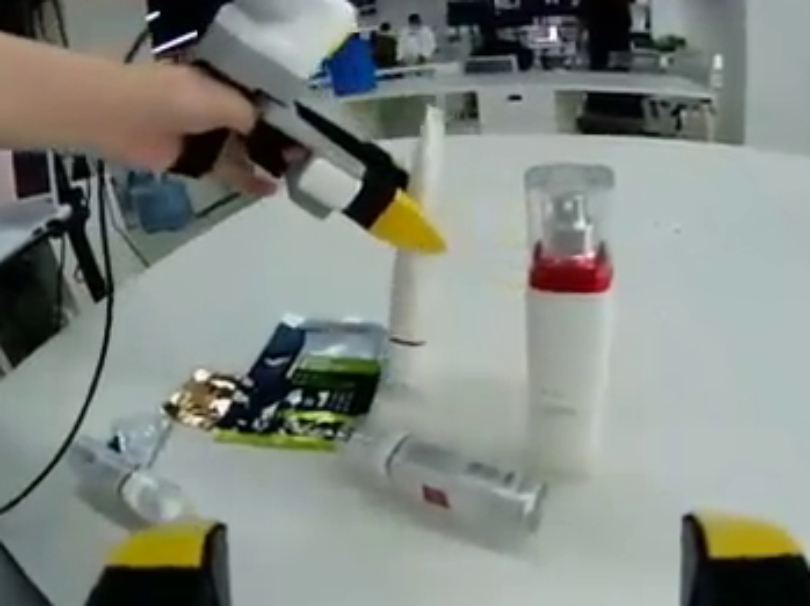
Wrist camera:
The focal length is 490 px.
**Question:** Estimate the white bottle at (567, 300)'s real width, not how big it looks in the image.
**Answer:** ~3.8 cm.

